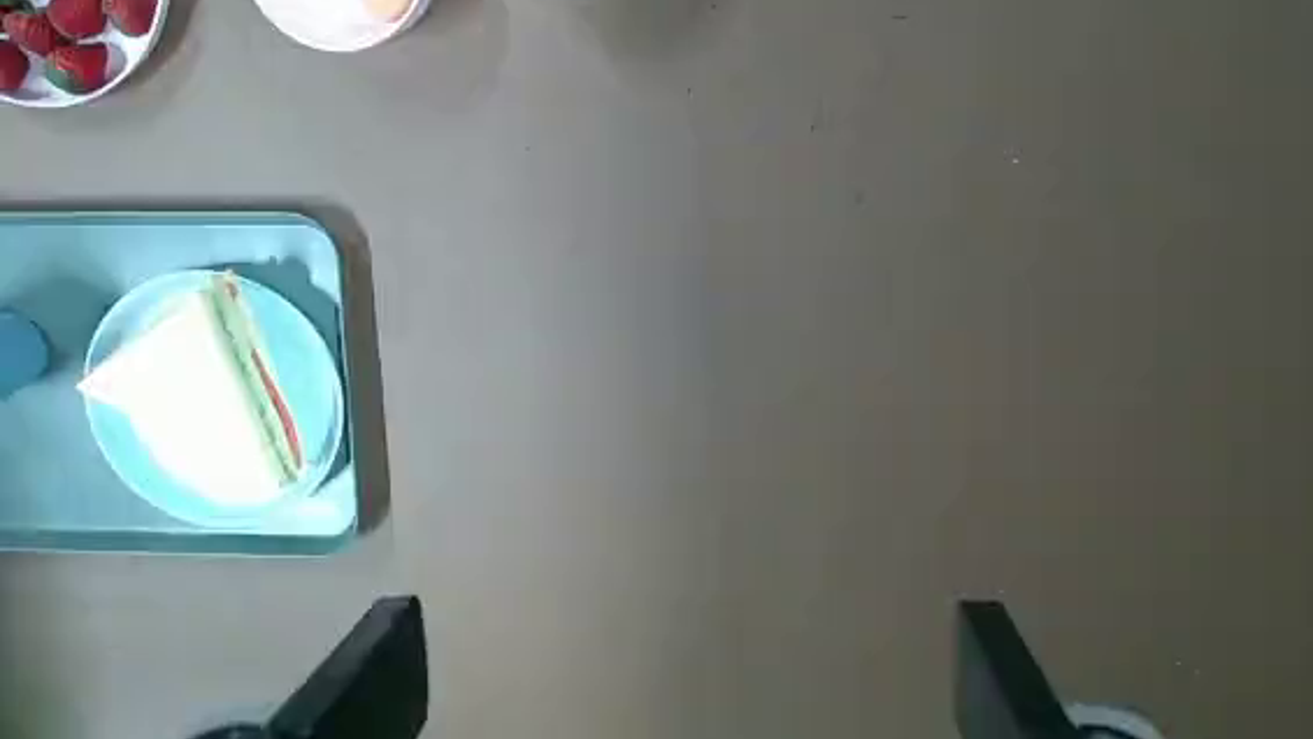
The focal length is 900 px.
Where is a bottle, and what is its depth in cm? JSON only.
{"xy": [24, 345], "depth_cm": 61.5}
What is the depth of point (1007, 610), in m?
0.638
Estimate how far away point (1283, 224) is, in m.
0.580
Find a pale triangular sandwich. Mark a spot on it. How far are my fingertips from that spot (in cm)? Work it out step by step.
Where the fingertips would meet: at (697, 612), depth ≈ 15.6 cm
Pale triangular sandwich: at (194, 384), depth ≈ 58.5 cm
Forward = object depth − fingertip depth = 58.5 − 15.6 = 42.9 cm
Right of the fingertips ≈ -35.3 cm
Down from the fingertips ≈ 0.3 cm
Straight-line distance = √(forward² + right² + down²) = √(42.9² + (-35.3)² + 0.3²) = 55.6 cm
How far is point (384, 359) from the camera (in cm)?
63.2
